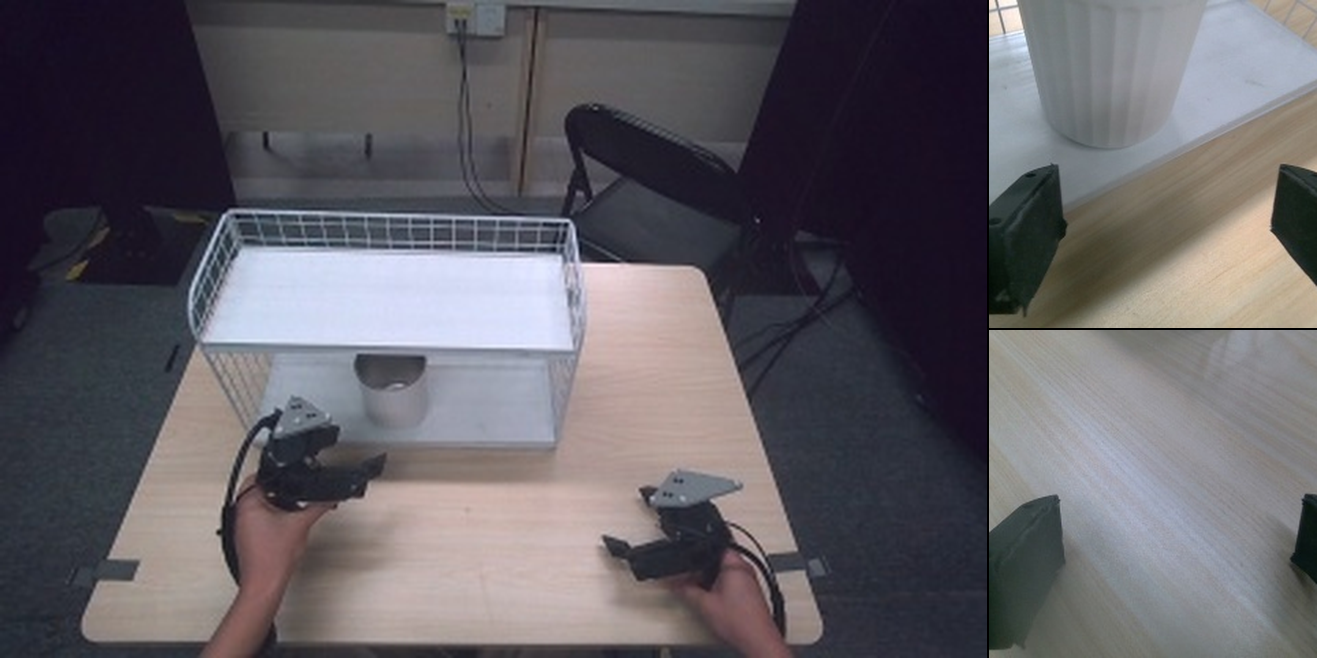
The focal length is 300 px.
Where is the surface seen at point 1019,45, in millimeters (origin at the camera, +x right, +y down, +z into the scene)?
(-98, -87, 212)

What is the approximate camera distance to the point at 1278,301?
156 millimetres

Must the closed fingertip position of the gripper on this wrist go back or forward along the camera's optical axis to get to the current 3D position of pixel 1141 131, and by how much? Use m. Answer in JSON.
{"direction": "forward", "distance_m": 0.055}

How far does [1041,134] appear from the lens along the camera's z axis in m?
0.171

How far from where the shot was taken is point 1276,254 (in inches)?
6.71

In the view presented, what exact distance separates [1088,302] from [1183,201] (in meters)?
0.077

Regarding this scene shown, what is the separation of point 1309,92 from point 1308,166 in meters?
0.084

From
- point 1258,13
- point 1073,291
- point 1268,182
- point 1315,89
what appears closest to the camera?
point 1073,291

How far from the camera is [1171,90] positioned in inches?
6.10

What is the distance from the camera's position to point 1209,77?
0.746ft

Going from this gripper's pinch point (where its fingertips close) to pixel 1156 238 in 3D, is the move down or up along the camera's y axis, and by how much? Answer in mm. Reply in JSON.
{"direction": "down", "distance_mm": 33}

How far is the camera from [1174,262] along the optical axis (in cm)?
15.7

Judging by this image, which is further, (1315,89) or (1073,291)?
(1315,89)

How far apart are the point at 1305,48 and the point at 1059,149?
0.241m

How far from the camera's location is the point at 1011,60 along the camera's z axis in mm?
201

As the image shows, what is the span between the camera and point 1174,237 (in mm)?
165

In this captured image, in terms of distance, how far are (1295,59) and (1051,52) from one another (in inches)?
8.76

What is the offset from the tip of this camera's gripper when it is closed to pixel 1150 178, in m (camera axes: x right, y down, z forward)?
(-0.005, 0.001, 0.070)

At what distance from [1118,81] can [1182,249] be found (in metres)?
0.094

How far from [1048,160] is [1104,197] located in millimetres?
38

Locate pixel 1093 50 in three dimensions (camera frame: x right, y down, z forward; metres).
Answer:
(-0.023, -0.044, 0.113)

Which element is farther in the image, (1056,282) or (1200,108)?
(1200,108)

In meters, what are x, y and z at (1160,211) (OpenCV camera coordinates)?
(0.004, 0.027, 0.173)

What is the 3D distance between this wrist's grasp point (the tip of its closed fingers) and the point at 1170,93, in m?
0.062

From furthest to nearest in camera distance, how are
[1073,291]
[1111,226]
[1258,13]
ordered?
[1258,13], [1111,226], [1073,291]

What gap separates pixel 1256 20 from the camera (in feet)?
0.955

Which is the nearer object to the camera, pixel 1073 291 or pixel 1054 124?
pixel 1073 291
